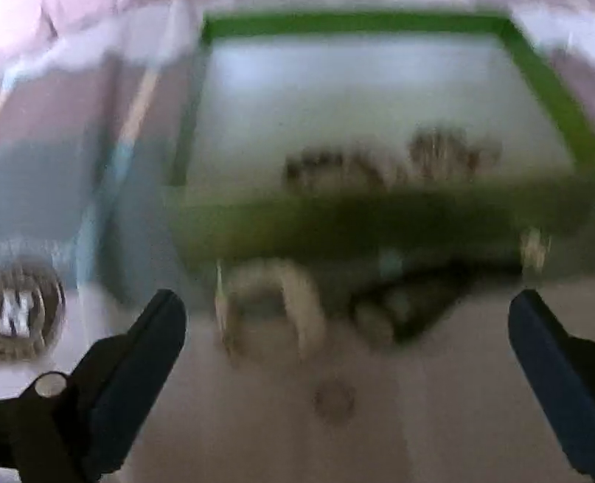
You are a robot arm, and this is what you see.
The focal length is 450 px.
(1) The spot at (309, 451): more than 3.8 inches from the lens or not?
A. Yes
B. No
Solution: A
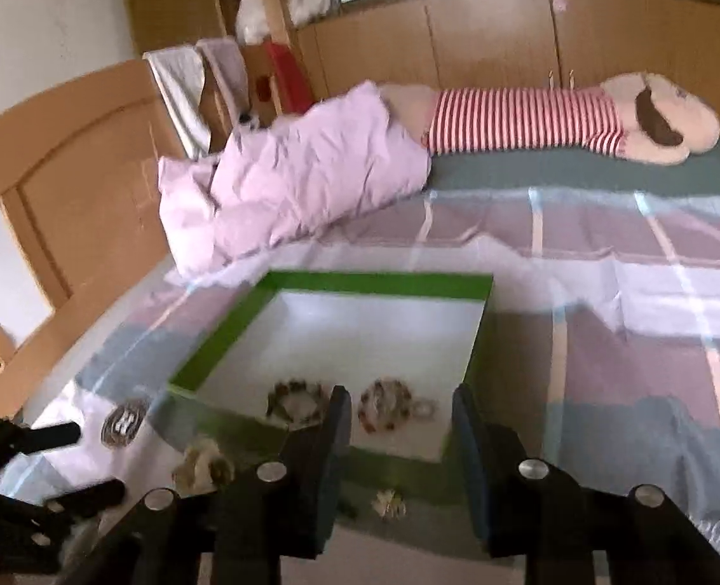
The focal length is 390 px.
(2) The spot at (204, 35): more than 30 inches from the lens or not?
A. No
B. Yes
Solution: B
